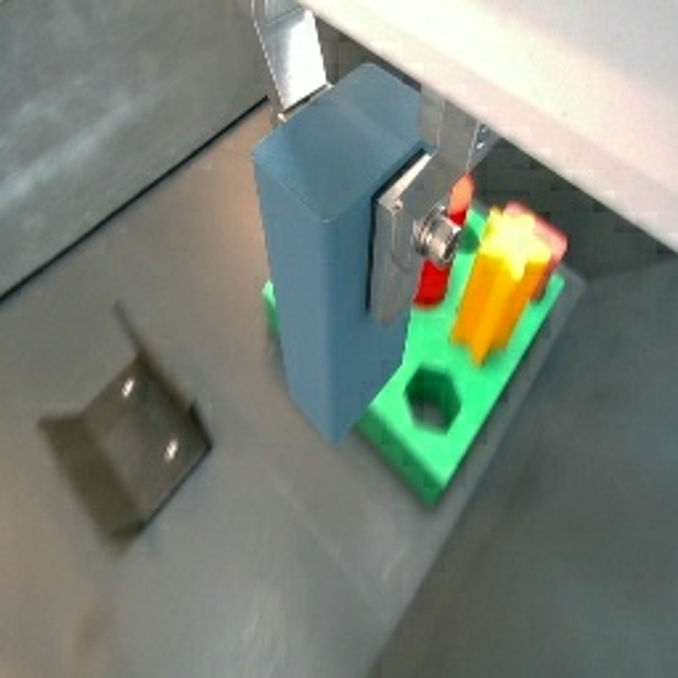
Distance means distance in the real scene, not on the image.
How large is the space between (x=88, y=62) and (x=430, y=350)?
19.65 inches

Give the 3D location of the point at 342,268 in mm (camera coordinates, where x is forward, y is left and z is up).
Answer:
(122, -3, 16)

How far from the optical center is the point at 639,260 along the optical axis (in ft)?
1.49

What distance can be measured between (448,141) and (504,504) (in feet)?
1.04

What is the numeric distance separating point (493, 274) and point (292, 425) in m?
0.22

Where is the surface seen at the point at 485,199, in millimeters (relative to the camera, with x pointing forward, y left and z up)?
(551, -207, 140)

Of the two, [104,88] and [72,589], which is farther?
[104,88]

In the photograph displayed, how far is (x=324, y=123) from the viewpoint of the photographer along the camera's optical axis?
0.12m

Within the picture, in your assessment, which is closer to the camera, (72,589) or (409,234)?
(409,234)

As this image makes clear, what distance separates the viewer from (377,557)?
36.9 centimetres

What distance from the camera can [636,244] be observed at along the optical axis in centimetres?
44.9

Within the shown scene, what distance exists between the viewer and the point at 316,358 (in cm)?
15.5

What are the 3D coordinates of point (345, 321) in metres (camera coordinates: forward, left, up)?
(0.141, -0.005, 0.004)

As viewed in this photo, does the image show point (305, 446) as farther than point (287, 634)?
Yes

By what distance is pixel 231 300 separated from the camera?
48.6 centimetres

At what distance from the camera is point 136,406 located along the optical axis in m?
0.42

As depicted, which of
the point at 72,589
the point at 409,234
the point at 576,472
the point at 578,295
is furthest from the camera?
the point at 578,295

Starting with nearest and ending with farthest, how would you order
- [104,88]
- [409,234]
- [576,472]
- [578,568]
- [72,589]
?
[409,234]
[578,568]
[576,472]
[72,589]
[104,88]

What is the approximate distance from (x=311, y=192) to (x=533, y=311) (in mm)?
377

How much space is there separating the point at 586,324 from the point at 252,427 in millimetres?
368

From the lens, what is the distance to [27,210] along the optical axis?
48.8cm

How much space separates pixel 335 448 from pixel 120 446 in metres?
0.21

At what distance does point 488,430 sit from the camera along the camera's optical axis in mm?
420
